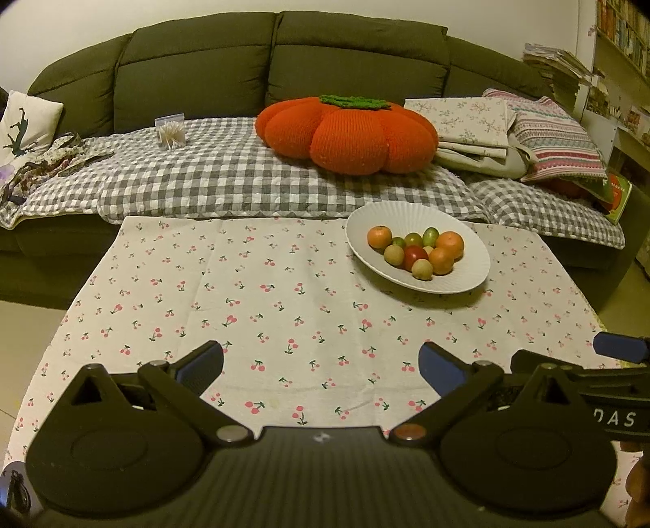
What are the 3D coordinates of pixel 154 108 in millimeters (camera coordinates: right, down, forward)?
(-558, -550, 790)

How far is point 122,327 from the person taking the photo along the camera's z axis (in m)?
0.295

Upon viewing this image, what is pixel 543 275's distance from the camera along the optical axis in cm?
41.7

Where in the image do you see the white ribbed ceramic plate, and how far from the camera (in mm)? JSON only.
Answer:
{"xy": [467, 281], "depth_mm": 355}

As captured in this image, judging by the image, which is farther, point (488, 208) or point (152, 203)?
point (488, 208)

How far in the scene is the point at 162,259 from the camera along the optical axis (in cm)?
39.3

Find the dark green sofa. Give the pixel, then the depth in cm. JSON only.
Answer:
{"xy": [243, 52], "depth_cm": 75.8}

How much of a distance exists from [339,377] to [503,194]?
55.0 centimetres

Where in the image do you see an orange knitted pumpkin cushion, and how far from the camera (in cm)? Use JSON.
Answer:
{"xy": [349, 133], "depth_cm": 44.3}

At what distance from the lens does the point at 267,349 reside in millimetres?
300

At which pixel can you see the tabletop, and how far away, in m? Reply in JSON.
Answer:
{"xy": [263, 309], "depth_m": 0.342}

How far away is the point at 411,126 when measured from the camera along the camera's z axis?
48.1cm

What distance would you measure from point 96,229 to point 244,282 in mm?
368

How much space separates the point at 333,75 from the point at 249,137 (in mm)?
406

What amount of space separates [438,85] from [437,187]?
21.73 inches

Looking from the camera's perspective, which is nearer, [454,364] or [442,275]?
[454,364]

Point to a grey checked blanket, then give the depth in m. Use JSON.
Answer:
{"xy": [202, 182], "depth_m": 0.468}

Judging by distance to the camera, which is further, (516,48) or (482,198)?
(516,48)

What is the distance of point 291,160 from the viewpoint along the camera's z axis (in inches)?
20.45

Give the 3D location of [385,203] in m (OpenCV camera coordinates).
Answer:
(0.105, -0.113, 0.478)

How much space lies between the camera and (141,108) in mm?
785

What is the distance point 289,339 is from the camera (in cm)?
31.2
